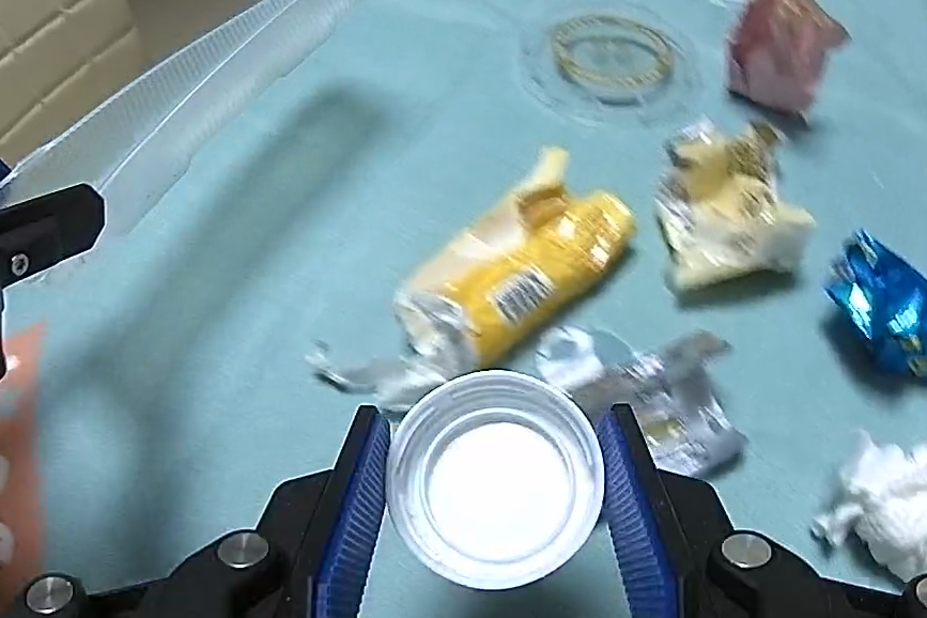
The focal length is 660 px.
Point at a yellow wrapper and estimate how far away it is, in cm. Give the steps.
Location: (543, 248)
Endpoints: (472, 226), (555, 313)
Apparent size = sqrt((555 - 472)^2 + (313 - 226)^2) = 120 px
Actual size: about 4.2 cm
Depth = focal length * actual size / apparent size = 660 * 4.2 / 120 = 23.1 cm
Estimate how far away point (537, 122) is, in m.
0.283
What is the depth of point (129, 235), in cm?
25.7
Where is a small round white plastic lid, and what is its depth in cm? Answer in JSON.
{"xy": [495, 470], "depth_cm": 12.4}
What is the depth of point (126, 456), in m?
0.197
